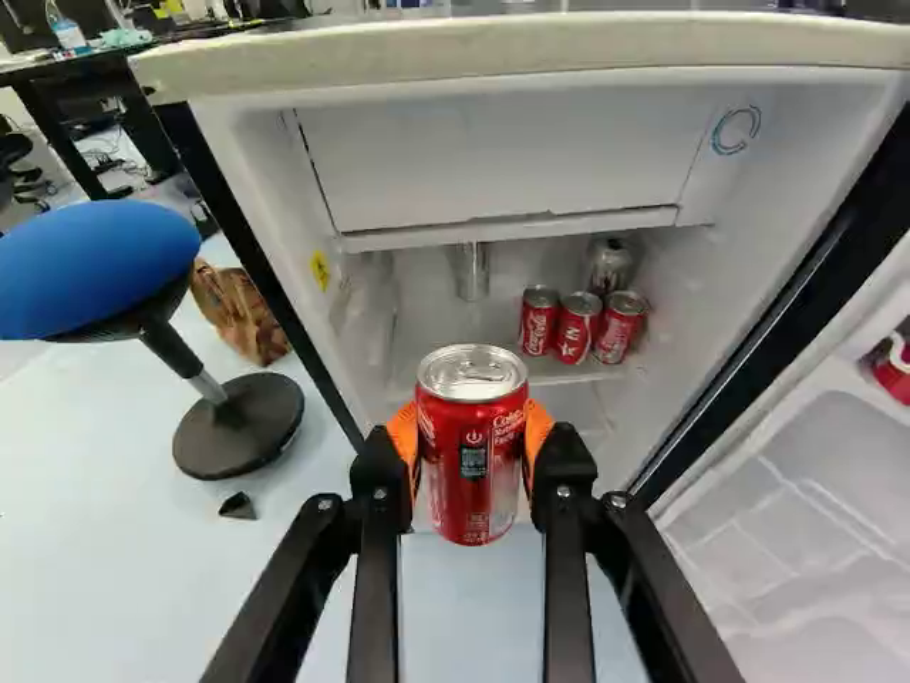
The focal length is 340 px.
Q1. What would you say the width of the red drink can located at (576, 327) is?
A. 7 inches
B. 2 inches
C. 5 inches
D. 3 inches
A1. B.

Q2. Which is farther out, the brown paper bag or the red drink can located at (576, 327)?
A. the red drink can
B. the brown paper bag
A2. B.

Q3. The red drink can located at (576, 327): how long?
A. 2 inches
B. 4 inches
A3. B.

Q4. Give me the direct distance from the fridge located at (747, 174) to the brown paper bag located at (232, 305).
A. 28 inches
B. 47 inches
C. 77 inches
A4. B.

